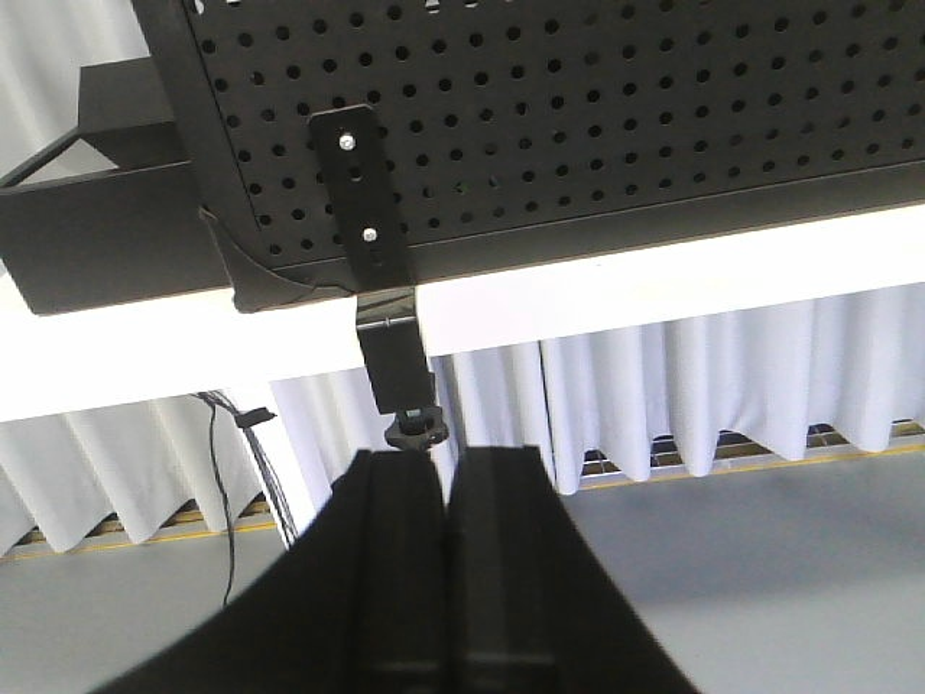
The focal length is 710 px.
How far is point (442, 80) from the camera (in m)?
0.315
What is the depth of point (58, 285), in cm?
39.8
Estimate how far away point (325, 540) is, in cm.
8.6
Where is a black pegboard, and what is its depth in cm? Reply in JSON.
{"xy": [535, 112], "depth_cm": 31.9}
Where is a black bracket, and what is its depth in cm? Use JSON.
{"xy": [344, 136], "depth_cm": 32.1}
